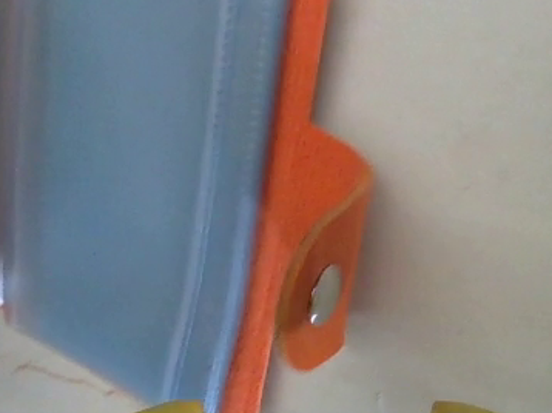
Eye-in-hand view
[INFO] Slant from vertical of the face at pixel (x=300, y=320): 15°
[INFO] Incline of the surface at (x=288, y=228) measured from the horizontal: 6°
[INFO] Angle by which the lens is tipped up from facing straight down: 32°
